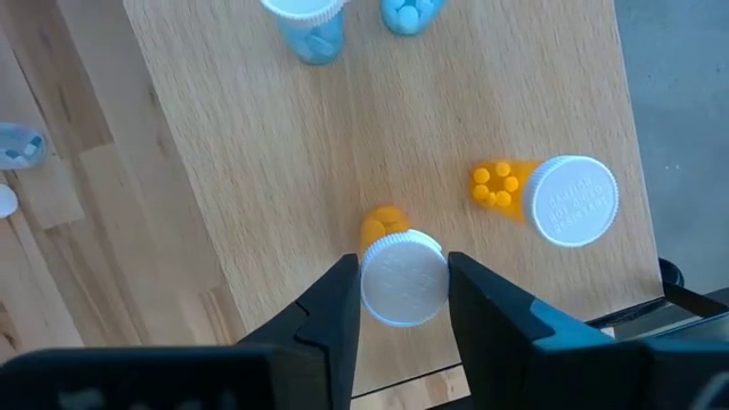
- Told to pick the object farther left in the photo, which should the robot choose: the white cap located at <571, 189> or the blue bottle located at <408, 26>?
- the blue bottle
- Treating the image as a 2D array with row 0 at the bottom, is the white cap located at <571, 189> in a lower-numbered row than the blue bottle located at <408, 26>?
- yes
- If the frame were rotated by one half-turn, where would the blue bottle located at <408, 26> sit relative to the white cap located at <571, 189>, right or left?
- right
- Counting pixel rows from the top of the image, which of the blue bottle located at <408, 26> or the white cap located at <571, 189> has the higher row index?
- the white cap
